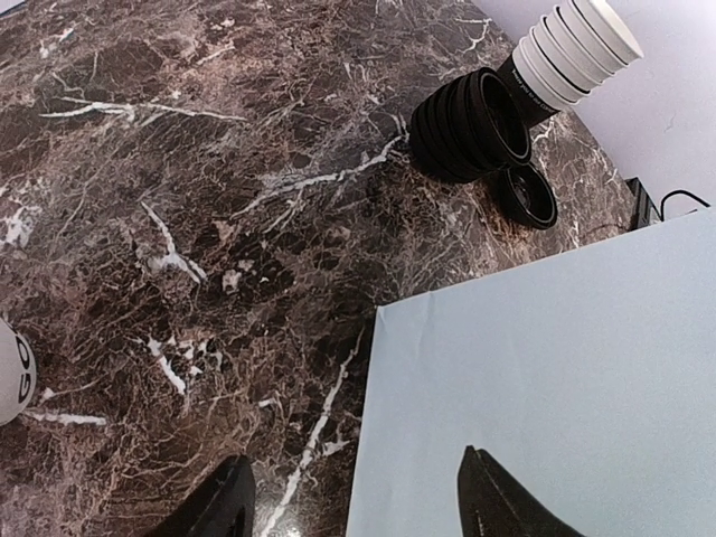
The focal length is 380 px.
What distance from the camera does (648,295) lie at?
0.393ft

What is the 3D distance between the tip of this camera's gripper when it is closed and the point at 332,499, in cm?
16.8

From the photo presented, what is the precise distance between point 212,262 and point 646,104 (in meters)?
0.736

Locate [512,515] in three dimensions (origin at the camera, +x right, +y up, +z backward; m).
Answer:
(0.033, -0.049, -0.061)

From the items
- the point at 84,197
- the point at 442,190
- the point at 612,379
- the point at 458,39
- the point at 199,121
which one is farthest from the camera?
the point at 458,39

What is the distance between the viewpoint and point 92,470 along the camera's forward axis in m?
0.173

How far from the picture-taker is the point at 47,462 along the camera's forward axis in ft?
0.532

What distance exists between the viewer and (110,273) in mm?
213

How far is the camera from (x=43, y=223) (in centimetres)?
19.9

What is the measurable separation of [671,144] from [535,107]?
0.456m

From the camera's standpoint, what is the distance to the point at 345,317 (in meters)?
0.270

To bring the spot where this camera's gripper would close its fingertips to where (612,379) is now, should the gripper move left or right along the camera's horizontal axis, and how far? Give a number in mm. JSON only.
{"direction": "right", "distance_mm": 98}

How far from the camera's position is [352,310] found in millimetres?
274

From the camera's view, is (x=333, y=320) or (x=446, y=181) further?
(x=446, y=181)

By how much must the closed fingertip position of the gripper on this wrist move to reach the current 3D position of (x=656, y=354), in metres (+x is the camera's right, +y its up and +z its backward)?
(0.111, 0.023, -0.016)

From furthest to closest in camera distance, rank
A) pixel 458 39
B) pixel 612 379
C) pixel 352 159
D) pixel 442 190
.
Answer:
pixel 458 39
pixel 442 190
pixel 352 159
pixel 612 379

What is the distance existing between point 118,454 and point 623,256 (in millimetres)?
287

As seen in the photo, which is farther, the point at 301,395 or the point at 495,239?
the point at 495,239

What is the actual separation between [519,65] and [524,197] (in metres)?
0.144

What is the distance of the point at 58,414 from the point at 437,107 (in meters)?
0.356

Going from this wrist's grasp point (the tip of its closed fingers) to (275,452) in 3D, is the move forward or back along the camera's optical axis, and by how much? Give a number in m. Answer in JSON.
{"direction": "forward", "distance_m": 0.131}

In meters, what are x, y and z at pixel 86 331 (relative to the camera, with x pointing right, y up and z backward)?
(-0.161, -0.038, -0.197)

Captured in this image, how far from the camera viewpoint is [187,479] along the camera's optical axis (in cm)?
19.7

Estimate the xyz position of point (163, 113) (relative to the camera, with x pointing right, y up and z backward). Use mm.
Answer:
(-143, 121, -257)

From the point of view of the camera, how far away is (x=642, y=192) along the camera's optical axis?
0.585 metres

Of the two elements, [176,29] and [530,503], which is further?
[176,29]

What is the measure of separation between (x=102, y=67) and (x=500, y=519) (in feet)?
1.218
